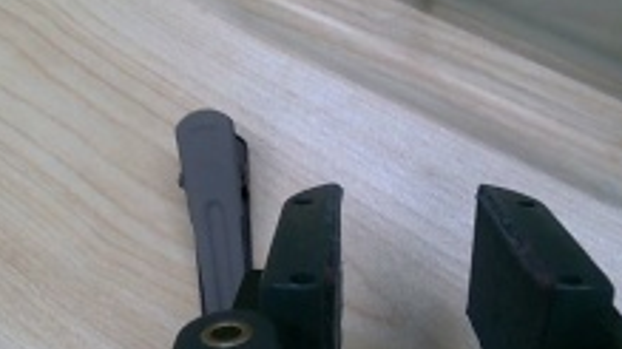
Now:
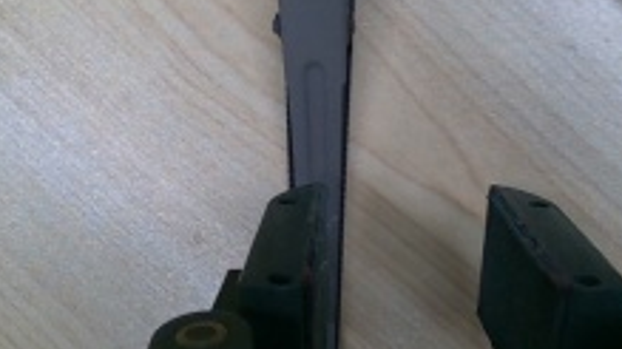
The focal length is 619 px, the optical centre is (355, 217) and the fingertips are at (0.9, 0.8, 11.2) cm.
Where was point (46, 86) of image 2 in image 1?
out of view
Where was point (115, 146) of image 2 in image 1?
[39, 306]
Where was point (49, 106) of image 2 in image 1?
out of view
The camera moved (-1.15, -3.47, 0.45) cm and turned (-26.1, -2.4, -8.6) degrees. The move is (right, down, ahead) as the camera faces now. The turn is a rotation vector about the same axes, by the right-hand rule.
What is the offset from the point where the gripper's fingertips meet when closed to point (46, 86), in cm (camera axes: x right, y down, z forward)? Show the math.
Same point in image 1: out of view, so can't triangulate
Depth by eye ~ 11.7 cm
Right of the camera = (x - centre x) * depth / focal length = (46 - 355) * 11.7 / 619 = -5.8 cm
Down from the camera = (y - centre y) * depth / focal length = (86 - 217) * 11.7 / 619 = -2.5 cm
From the fingertips = (right, down, depth) - fingertips = (-5.8, -2.5, 11.7) - (0.9, 0.8, 11.2) = (-6.7, -3.3, 0.5) cm
Between the fingers? no
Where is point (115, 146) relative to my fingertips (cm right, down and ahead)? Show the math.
Same point in image 1: (39, 306)
Lens distortion: small
Corrected for the turn = (39, 306) rotated by (26.1, 2.4, 8.6) degrees = (66, -31)
Shift in y = -31 - 146 = -177 px
Pixels from centre = -31 - 217 = -248 px
Depth = (focal length * move down - pixels from centre * move ahead) / shift = (619 * (-3.47) - (-248) * 0.45) / (-177) = (-2147.93 - (-111.6)) / (-177) = -2036.33 / (-177) = 11.5 cm
Right of the camera = (x - centre x) * depth / focal length = (115 - 355) * 11.5 / 619 = -4.5 cm
Down from the camera = (y - centre y) * depth / focal length = (146 - 217) * 11.5 / 619 = -1.3 cm
From the fingertips = (right, down, depth) - fingertips = (-4.5, -1.3, 11.5) - (0.9, 0.8, 11.2) = (-5.4, -2.1, 0.3) cm
Between the fingers? no
